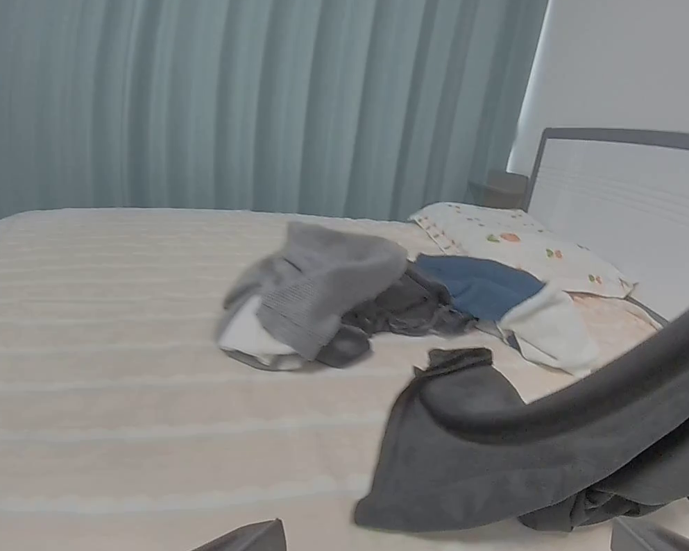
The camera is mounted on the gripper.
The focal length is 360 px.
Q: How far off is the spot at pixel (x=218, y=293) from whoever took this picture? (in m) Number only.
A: 0.586
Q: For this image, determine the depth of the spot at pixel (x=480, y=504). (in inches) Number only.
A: 7.3
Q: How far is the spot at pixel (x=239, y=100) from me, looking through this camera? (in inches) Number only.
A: 57.9
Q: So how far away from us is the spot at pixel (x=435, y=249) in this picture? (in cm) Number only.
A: 96.6
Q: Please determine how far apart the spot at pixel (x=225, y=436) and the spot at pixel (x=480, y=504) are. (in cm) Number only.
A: 22.1
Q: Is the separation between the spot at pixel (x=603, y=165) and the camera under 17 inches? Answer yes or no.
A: no
